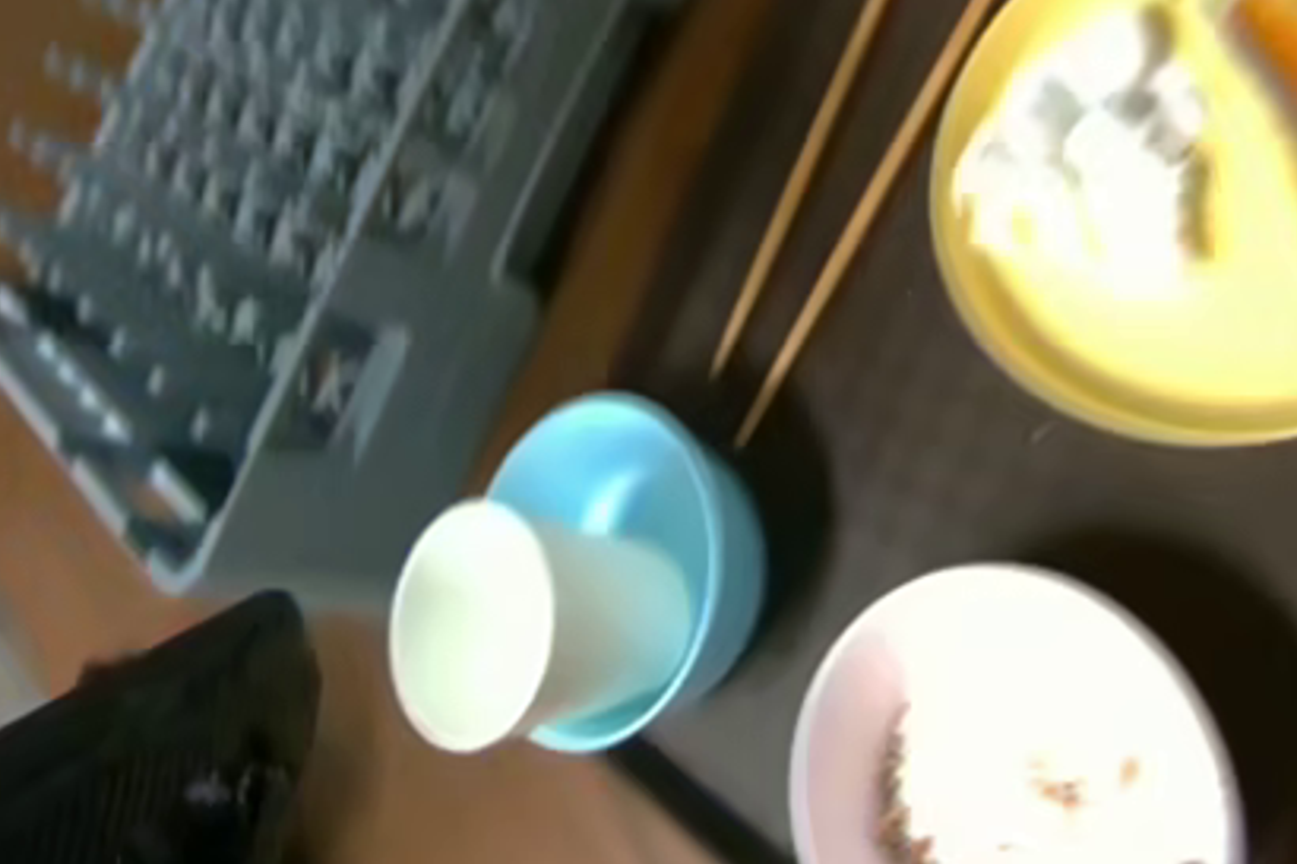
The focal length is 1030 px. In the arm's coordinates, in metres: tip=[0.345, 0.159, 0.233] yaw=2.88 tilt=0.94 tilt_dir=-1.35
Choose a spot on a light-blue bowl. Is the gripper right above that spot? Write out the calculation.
Light-blue bowl: pixel (608, 469)
Spot straight below the gripper: (1264, 697)
Error right in the image ≈ -0.217 m
Error up in the image ≈ 0.082 m
Image right, in the arm's axes = (cos(yaw), sin(yaw)) = (cos(2.88), sin(2.88)) = (-0.966, 0.259)
Image up, in the arm's axes = (-sin(yaw), cos(yaw)) = (-0.259, -0.966)
Move = error right · image right + error up · image up = -0.217 · (-0.966, 0.259) + 0.082 · (-0.259, -0.966) = (0.188, -0.135) m
Goal = tip + move = (0.345, 0.159) + (0.188, -0.135) = (0.533, 0.024) m
Distance to move = √(0.188² + (-0.135)²) = 0.231 m
Lined up (within 0.02 m)? 0.231 ≥ 0.02, so no
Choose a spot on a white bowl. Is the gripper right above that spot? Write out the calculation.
White bowl: pixel (1004, 634)
Spot straight below the gripper: (1264, 697)
Error right in the image ≈ -0.066 m
Error up in the image ≈ 0.018 m
Image right, in the arm's axes = (cos(yaw), sin(yaw)) = (cos(2.88), sin(2.88)) = (-0.966, 0.259)
Image up, in the arm's axes = (-sin(yaw), cos(yaw)) = (-0.259, -0.966)
Move = error right · image right + error up · image up = -0.066 · (-0.966, 0.259) + 0.018 · (-0.259, -0.966) = (0.059, -0.034) m
Goal = tip + move = (0.345, 0.159) + (0.059, -0.034) = (0.404, 0.125) m
Distance to move = √(0.059² + (-0.034)²) = 0.068 m
Lined up (within 0.02 m)? 0.068 ≥ 0.02, so no
